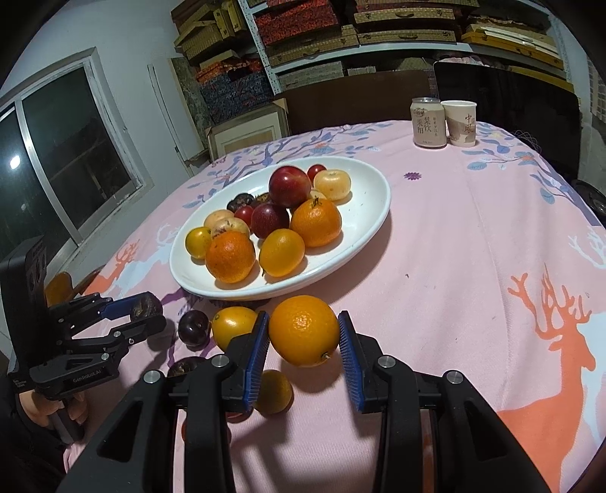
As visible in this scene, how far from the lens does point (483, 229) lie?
6.91 inches

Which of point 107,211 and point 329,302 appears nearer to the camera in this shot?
point 329,302

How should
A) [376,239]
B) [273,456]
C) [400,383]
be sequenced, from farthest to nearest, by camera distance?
[376,239] → [273,456] → [400,383]

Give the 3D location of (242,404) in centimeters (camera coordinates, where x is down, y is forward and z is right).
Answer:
(4.6, 6.1, -1.9)

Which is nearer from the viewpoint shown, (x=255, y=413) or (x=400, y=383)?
(x=400, y=383)

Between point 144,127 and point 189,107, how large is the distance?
39.8 centimetres

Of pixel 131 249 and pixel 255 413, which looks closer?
pixel 255 413

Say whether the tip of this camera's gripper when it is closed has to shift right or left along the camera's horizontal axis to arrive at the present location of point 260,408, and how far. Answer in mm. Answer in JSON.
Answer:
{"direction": "left", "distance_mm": 27}

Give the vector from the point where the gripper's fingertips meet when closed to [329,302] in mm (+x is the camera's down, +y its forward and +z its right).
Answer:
(-3, 50, 18)

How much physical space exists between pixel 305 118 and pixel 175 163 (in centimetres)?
90.6

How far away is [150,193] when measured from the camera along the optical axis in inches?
47.15

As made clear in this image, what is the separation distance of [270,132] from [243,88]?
439mm

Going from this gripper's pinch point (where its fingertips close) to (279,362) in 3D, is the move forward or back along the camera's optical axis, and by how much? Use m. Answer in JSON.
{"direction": "forward", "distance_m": 0.022}

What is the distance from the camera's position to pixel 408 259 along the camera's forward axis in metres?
0.18

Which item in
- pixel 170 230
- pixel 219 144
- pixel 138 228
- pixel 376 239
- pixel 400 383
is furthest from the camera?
pixel 219 144

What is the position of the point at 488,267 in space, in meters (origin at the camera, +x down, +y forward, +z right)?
(0.007, 0.146, 0.149)

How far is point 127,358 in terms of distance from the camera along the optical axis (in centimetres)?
18.5

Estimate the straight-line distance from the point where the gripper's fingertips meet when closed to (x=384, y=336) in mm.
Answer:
56

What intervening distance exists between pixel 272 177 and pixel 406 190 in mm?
167

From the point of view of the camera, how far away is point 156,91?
1.01 metres

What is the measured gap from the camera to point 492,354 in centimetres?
9.8

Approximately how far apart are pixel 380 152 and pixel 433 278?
29.6 centimetres

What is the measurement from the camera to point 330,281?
0.635 feet

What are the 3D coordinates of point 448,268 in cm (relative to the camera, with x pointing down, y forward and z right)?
(0.8, 16.2, 11.6)

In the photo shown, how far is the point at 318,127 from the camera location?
120.6 centimetres

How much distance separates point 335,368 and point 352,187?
0.21 meters

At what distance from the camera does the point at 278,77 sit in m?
1.10
